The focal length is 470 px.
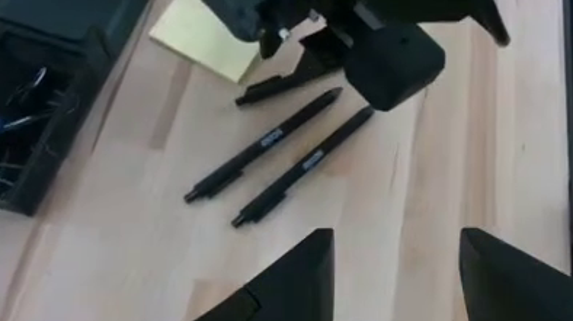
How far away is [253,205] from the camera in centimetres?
33.1

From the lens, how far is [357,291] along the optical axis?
12.65 inches

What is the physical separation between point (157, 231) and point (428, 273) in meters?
0.19

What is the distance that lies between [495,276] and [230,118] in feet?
0.97

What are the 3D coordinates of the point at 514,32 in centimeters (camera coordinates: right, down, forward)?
(21.6, -12.2, 42.2)

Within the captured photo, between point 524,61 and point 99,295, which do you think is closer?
point 99,295

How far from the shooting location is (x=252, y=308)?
6.9cm

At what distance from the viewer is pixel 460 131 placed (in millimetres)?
376

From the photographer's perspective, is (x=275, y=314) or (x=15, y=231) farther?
(x=15, y=231)

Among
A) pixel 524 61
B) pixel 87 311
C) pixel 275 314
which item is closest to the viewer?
pixel 275 314

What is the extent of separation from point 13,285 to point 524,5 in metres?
0.47

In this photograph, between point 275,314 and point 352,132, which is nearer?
point 275,314

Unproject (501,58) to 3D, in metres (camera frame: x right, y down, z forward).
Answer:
(0.196, -0.094, 0.409)

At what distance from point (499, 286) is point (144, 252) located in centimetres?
27.6

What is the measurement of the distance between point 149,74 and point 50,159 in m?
0.09

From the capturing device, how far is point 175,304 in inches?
12.15

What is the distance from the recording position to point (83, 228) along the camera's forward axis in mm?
321

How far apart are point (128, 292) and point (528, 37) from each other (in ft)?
1.31

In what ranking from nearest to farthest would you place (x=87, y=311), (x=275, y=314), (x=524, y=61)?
(x=275, y=314) → (x=87, y=311) → (x=524, y=61)

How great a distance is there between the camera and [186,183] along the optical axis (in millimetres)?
339

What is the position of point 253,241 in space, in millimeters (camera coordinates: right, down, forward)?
(-21, 56, 328)

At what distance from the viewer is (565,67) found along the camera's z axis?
414 millimetres

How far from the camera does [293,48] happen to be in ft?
1.28
